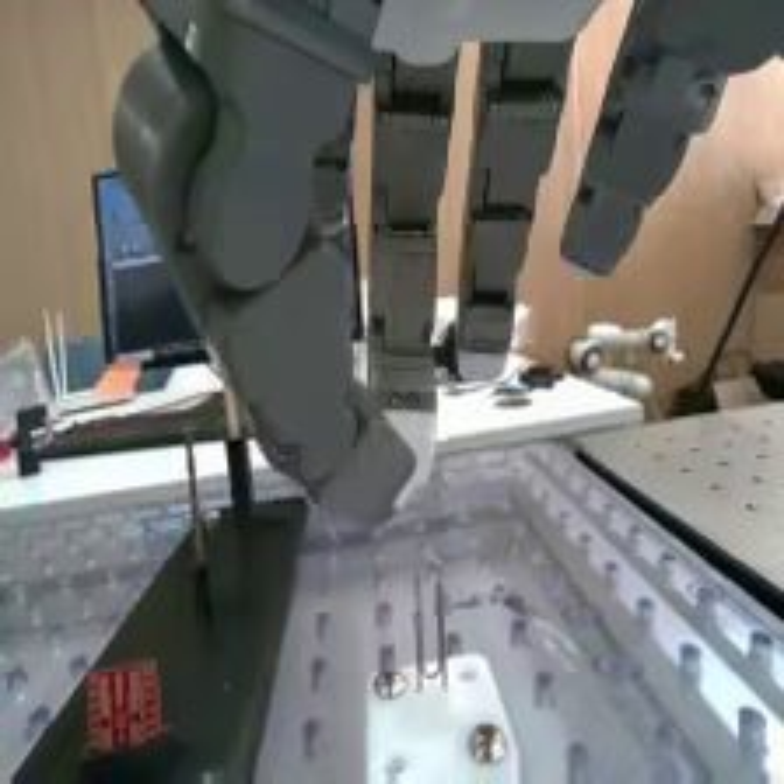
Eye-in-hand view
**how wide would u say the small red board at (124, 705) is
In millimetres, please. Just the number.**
19

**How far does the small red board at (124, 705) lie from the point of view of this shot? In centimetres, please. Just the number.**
13.4

